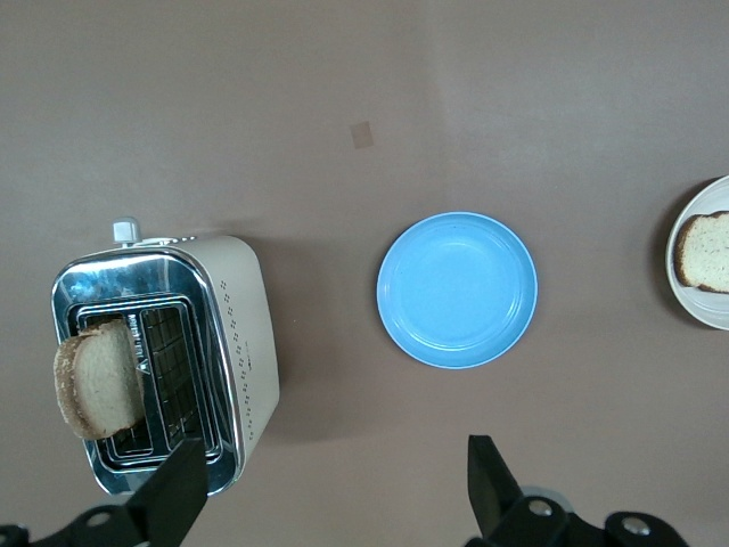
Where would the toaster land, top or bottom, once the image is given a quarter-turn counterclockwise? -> bottom
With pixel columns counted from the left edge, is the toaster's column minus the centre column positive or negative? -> negative
